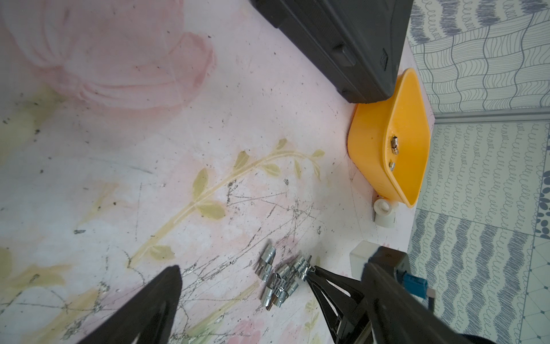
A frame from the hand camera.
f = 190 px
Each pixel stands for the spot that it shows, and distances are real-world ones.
dist the point at (259, 202) to the point at (449, 39): 59 cm
3D dist the point at (412, 52) to the point at (372, 207): 37 cm
the point at (259, 202) z distance from camera: 21 cm
